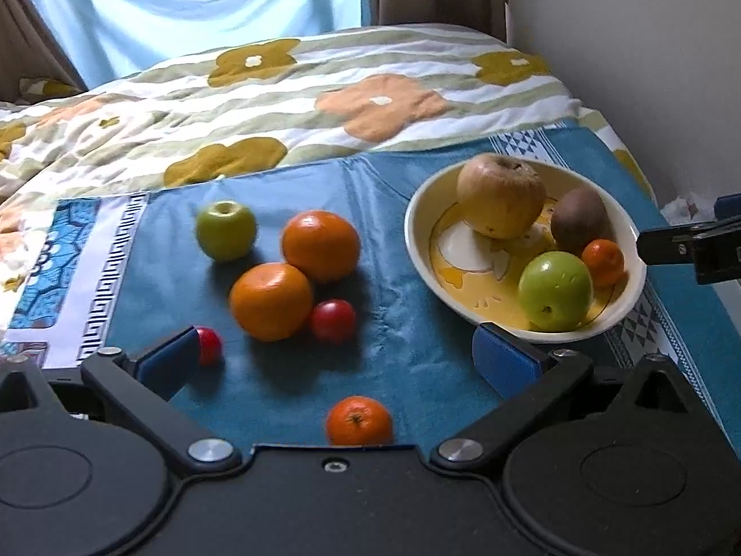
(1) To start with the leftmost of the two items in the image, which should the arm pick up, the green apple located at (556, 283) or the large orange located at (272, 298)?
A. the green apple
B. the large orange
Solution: B
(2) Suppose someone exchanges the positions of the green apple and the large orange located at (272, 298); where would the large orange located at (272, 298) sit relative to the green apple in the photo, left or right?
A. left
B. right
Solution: B
